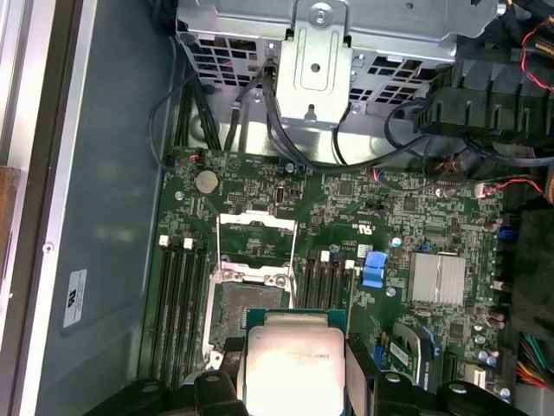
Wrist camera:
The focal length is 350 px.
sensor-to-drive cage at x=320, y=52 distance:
9.0 inches
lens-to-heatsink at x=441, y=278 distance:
11.5 inches
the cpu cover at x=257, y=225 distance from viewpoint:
11.9 inches
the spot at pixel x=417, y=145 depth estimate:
11.9 inches
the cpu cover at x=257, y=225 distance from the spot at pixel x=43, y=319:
7.1 inches
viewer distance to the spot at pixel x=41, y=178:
6.0 inches
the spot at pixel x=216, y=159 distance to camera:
12.1 inches
